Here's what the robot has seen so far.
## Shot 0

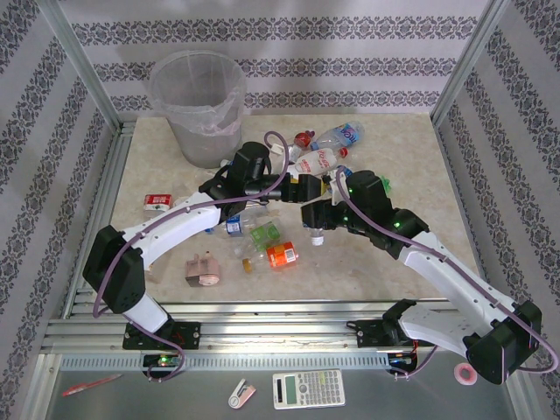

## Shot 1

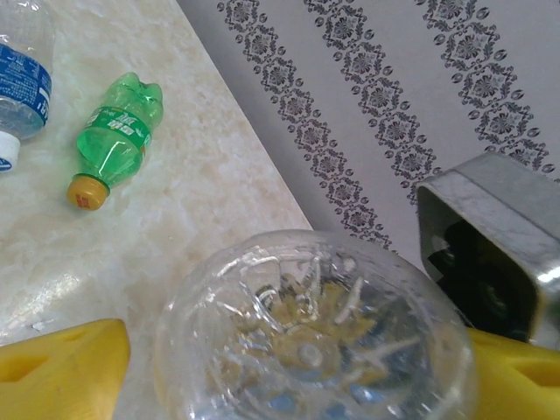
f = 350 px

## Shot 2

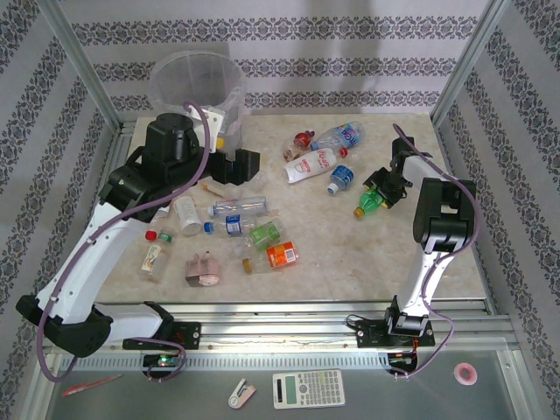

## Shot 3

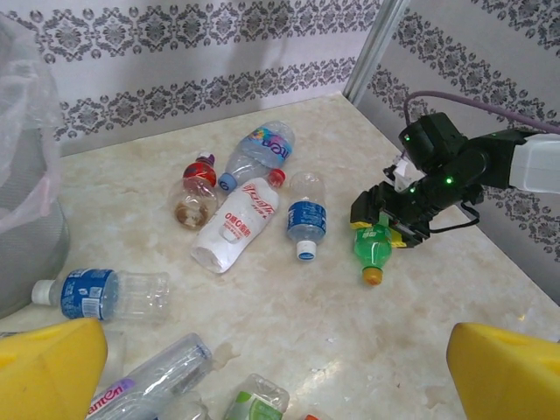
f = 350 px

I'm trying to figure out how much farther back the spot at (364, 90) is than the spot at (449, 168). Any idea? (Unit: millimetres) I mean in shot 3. About 455 mm.
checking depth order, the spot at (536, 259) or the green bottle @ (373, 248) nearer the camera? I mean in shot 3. It looks like the green bottle @ (373, 248) is nearer.
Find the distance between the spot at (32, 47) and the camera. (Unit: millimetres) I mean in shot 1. Somewhere near 283 mm.
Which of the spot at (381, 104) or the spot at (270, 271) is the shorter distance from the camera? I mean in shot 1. the spot at (270, 271)
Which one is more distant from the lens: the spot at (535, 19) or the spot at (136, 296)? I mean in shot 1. The more distant is the spot at (535, 19).
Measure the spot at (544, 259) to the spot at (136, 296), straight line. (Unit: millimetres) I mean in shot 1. Around 338 mm.
